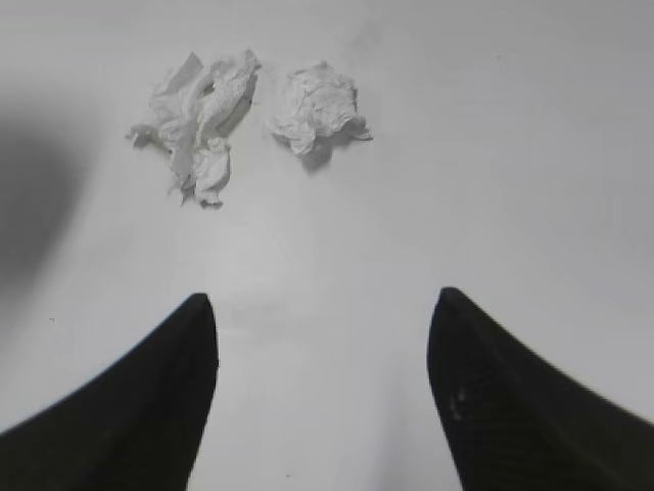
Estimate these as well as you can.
<question>Camera distance of the larger at <199, 117> (inches)? Reply in plain English.</question>
<answer>Maybe 13.4 in.</answer>
<question>Camera distance of the smaller at <318, 102> (inches)? Reply in plain English.</question>
<answer>Maybe 13.0 in.</answer>
<question>Camera distance of the surface at <410, 208> (inches)? Reply in plain English.</question>
<answer>Maybe 12.9 in.</answer>
<question>Camera distance of the surface at <26, 299> (inches)? Reply in plain English.</question>
<answer>Maybe 12.7 in.</answer>
<question>Camera distance of the surface at <30, 58> (inches)? Reply in plain English.</question>
<answer>Maybe 15.4 in.</answer>
<question>Camera distance of the surface at <575, 126> (inches)? Reply in plain English.</question>
<answer>Maybe 13.5 in.</answer>
